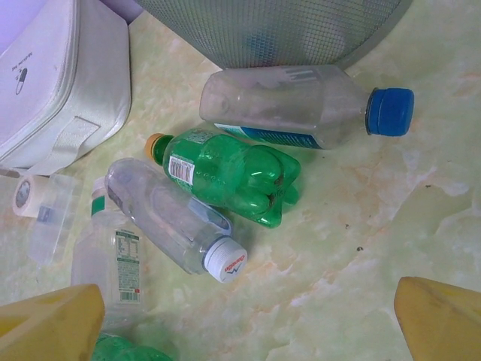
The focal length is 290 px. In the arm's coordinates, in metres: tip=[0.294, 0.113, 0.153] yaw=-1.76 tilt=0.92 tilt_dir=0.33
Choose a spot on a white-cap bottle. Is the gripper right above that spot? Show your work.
White-cap bottle: at (189, 231)
Where the gripper would land: (357, 285)
Error right in the image ≈ -0.108 m
Error up in the image ≈ 0.041 m
Image right, in the arm's axes = (cos(yaw), sin(yaw)) = (cos(-1.76), sin(-1.76)) = (-0.188, -0.982)
Image up, in the arm's axes = (-sin(yaw), cos(yaw)) = (0.982, -0.188)
Move = error right × image right + error up × image up = -0.108 × (-0.188, -0.982) + 0.041 × (0.982, -0.188) = (0.061, 0.098) m
Target = tip + move = (0.294, 0.113) + (0.061, 0.098) = (0.355, 0.211) m
Length of the move = √(0.061² + 0.098²) = 0.115 m
Lined up (within 0.02 m)? 0.115 ≥ 0.02, so no
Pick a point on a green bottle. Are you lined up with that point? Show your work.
Green bottle: at (236, 176)
Where the gripper would land: (357, 285)
Error right in the image ≈ -0.060 m
Error up in the image ≈ 0.076 m
Image right, in the arm's axes = (cos(yaw), sin(yaw)) = (cos(-1.76), sin(-1.76)) = (-0.188, -0.982)
Image up, in the arm's axes = (-sin(yaw), cos(yaw)) = (0.982, -0.188)
Move = error right × image right + error up × image up = -0.060 × (-0.188, -0.982) + 0.076 × (0.982, -0.188) = (0.086, 0.045) m
Target = tip + move = (0.294, 0.113) + (0.086, 0.045) = (0.380, 0.158) m
Length of the move = √(0.086² + 0.045²) = 0.097 m
Lined up (within 0.02 m)? 0.097 ≥ 0.02, so no
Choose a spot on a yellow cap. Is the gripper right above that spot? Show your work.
Yellow cap: at (151, 142)
Where the gripper would land: (357, 285)
Error right in the image ≈ -0.167 m
Error up in the image ≈ 0.136 m
Image right, in the arm's axes = (cos(yaw), sin(yaw)) = (cos(-1.76), sin(-1.76)) = (-0.188, -0.982)
Image up, in the arm's axes = (-sin(yaw), cos(yaw)) = (0.982, -0.188)
Move = error right × image right + error up × image up = -0.167 × (-0.188, -0.982) + 0.136 × (0.982, -0.188) = (0.165, 0.138) m
Target = tip + move = (0.294, 0.113) + (0.165, 0.138) = (0.459, 0.251) m
Length of the move = √(0.165² + 0.138²) = 0.215 m
Lined up (within 0.02 m)? 0.215 ≥ 0.02, so no
